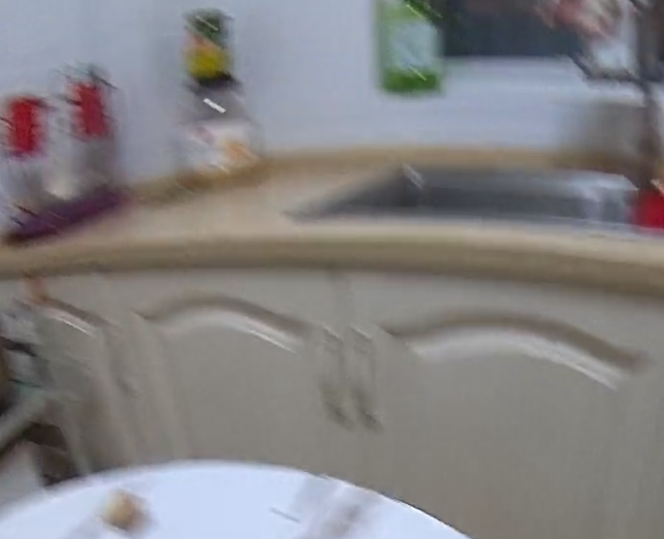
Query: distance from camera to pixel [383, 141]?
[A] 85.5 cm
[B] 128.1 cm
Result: B
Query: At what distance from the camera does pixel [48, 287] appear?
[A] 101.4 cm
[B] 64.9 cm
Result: A
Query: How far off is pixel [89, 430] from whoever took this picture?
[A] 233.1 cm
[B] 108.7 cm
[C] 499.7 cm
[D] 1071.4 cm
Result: B
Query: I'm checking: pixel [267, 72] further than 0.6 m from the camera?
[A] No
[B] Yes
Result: B
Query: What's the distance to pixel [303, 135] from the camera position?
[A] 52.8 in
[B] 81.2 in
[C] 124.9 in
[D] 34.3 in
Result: A
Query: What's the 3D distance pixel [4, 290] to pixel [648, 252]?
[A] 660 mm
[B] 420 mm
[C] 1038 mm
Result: C
